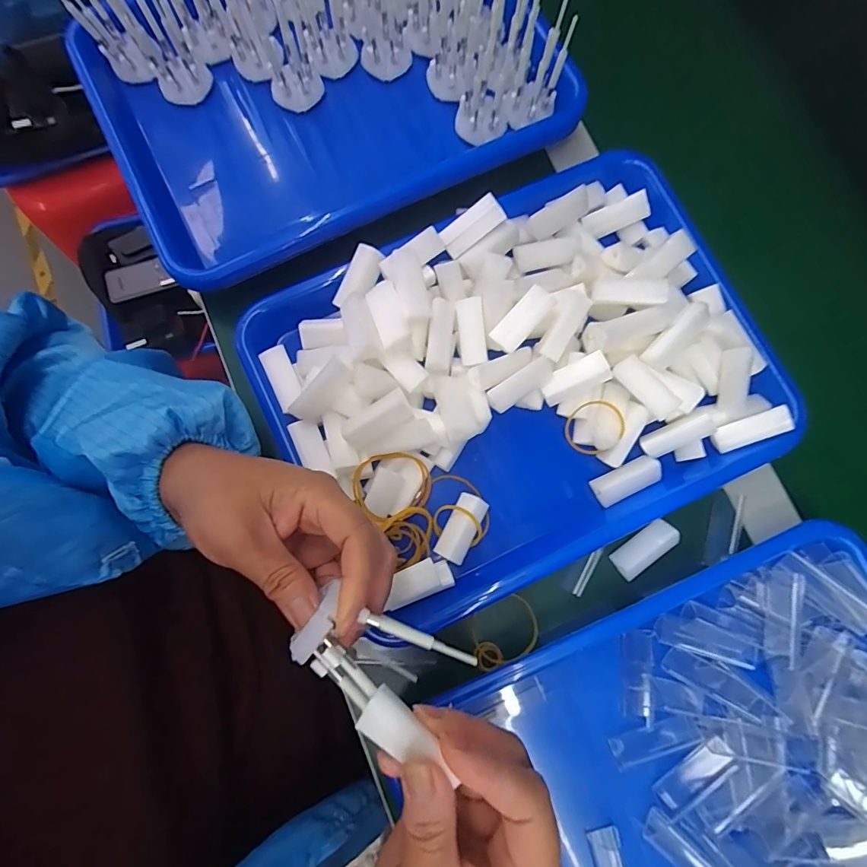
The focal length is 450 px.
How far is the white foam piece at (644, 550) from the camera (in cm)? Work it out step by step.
Edges: (617, 571), (673, 526)
Actual size ≈ 4.9 cm
Size in the image = √((673 − 617)² + (571 − 526)²) = 72 px
Distance from the camera = focal length × actual size / size in the image = 450 × 4.9 / 72 = 30.6 cm
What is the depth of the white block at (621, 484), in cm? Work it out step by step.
Edges: (594, 495), (660, 463)
Actual size ≈ 5.1 cm
Size in the image = √((660 − 594)² + (495 − 463)²) = 73 px
Distance from the camera = focal length × actual size / size in the image = 450 × 5.1 / 73 = 31.4 cm
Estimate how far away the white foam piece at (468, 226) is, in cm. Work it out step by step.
Edges: (445, 248), (499, 204)
Actual size ≈ 4.8 cm
Size in the image = √((499 − 445)² + (248 − 204)²) = 70 px
Distance from the camera = focal length × actual size / size in the image = 450 × 4.8 / 70 = 30.9 cm
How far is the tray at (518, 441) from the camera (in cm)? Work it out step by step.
Edges: (271, 446), (698, 230)
Actual size ≈ 32.7 cm
Size in the image = √((698 − 271)² + (446 − 230)²) = 479 px
Distance from the camera = focal length × actual size / size in the image = 450 × 32.7 / 479 = 30.7 cm
